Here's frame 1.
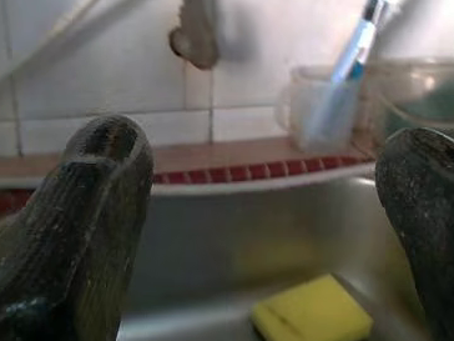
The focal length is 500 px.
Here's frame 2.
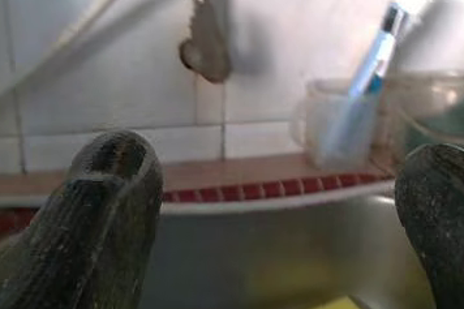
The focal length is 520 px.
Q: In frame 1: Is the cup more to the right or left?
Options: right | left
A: right
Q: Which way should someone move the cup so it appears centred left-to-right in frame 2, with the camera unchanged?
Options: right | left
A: left
